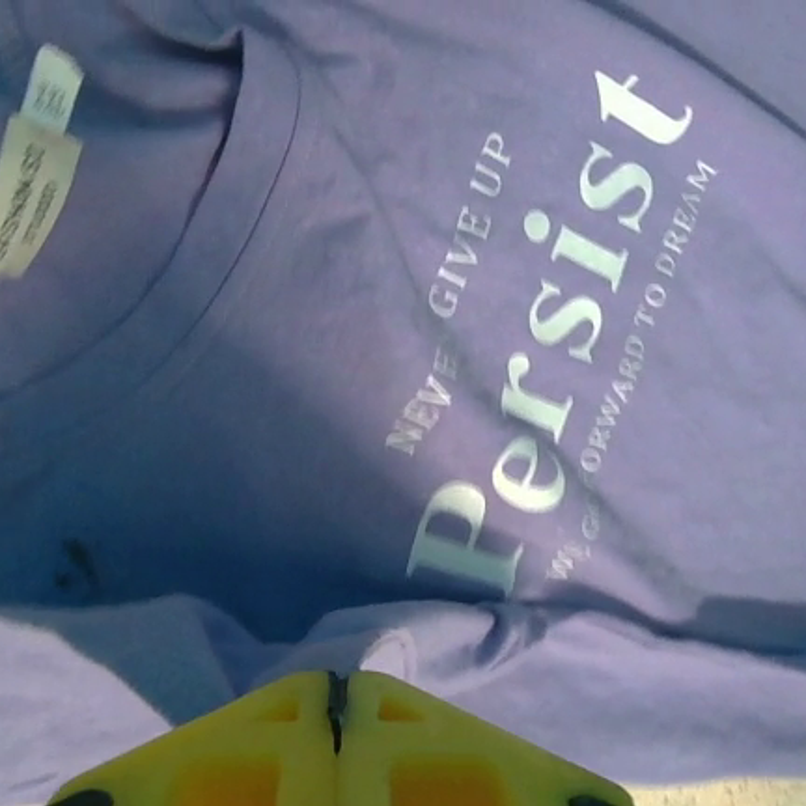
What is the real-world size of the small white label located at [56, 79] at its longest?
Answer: 0.8 inches.
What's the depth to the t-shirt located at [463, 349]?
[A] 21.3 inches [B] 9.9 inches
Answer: B
